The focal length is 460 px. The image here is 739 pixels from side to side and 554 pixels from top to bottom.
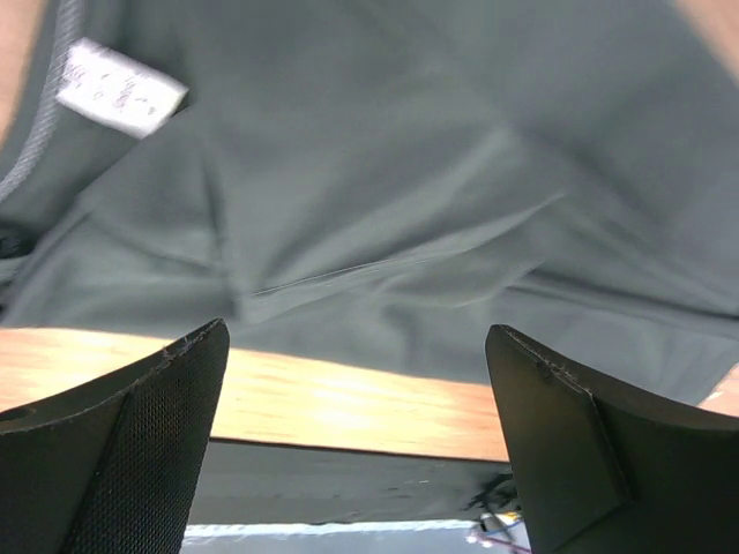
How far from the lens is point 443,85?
7.35 inches

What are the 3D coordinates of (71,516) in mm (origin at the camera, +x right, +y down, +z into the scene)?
(-45, 36, 68)

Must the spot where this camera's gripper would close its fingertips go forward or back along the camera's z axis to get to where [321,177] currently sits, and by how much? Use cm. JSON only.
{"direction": "forward", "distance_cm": 4.8}

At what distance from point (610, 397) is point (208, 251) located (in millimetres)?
172

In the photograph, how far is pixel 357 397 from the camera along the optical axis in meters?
0.307

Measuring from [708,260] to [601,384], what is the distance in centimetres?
29.9

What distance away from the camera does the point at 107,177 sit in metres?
0.171

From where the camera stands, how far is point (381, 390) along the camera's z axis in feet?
1.017

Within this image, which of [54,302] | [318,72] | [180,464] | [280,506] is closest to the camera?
[180,464]

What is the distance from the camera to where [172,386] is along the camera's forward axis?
103 millimetres

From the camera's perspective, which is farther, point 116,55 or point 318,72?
point 318,72

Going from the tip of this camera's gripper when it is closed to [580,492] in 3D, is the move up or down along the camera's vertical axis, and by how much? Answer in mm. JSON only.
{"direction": "down", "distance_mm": 23}

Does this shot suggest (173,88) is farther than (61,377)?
No

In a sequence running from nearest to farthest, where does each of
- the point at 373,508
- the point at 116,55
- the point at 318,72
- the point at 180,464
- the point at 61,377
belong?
1. the point at 180,464
2. the point at 116,55
3. the point at 318,72
4. the point at 61,377
5. the point at 373,508

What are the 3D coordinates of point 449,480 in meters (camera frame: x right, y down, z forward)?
(0.075, 0.192, 0.430)

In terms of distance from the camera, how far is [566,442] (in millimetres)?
92

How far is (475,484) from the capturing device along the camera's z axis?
1.480ft

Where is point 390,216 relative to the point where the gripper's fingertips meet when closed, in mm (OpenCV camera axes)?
(13, -49, 71)

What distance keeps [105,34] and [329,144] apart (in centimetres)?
8.5

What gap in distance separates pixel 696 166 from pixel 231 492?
37.2cm

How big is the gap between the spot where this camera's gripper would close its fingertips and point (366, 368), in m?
0.145

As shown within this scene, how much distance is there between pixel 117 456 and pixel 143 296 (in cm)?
14.5

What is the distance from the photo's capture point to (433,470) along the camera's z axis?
1.333 ft

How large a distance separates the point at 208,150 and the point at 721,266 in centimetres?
35.7

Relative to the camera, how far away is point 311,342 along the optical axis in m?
0.260

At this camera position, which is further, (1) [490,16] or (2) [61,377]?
(2) [61,377]

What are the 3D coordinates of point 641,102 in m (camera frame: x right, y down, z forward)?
(0.132, -0.086, 0.218)
